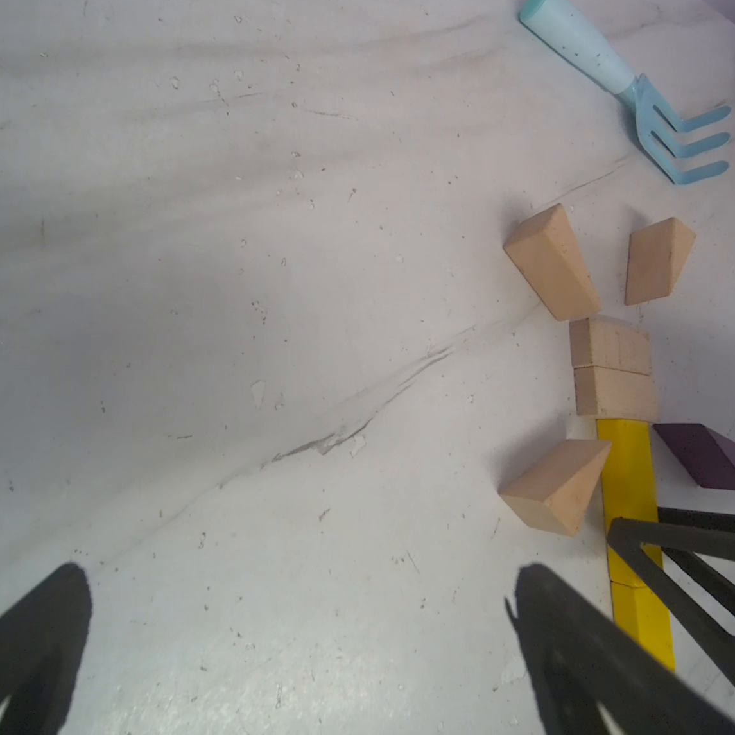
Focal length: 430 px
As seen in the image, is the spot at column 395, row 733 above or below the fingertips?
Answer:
below
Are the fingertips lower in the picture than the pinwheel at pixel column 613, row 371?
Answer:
yes
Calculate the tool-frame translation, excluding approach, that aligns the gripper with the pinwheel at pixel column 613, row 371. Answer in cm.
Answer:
right 19.6 cm, then down 5.1 cm
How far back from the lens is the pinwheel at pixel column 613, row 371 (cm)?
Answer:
around 27.6 cm
